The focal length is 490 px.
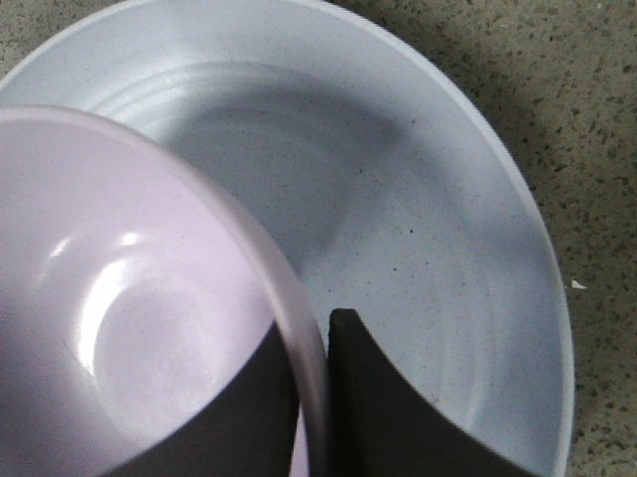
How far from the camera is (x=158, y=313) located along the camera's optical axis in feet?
0.501

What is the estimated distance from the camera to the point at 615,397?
5.51 inches

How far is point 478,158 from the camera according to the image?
0.132 metres

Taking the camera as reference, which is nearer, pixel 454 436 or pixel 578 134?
pixel 454 436

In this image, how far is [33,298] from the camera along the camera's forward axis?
151mm

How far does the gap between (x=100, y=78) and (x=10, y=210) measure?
0.212 feet

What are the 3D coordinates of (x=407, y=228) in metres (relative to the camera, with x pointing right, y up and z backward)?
(0.027, -0.001, -0.153)

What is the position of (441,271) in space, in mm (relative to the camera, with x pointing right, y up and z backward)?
(37, -14, -147)

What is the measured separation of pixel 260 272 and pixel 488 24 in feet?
0.409

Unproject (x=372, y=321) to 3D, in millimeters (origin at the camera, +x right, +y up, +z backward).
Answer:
(17, -30, -153)

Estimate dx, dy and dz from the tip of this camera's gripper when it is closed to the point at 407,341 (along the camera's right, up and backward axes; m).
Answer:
(0.027, -0.005, -0.029)

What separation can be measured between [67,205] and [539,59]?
151mm

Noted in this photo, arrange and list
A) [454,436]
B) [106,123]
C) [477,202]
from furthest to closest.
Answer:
[477,202]
[106,123]
[454,436]

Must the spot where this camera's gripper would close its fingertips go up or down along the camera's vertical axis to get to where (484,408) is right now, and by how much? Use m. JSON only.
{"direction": "down", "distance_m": 0.020}

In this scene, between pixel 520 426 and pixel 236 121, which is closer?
pixel 520 426

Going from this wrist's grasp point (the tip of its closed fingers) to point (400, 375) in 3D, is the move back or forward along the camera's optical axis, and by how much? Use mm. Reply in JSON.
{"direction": "back", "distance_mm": 34}

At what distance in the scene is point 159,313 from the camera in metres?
0.153

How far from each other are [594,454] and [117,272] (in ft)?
0.489

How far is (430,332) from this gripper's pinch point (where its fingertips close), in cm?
4.3

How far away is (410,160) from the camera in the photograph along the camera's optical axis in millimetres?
149

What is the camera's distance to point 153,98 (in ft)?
0.589

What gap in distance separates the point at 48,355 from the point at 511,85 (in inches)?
6.65

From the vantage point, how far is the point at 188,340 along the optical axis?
0.150 metres

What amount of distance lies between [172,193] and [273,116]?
5.2cm

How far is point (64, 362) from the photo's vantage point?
6.14 inches

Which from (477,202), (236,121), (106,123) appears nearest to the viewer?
(106,123)

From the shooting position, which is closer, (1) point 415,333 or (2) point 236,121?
(1) point 415,333
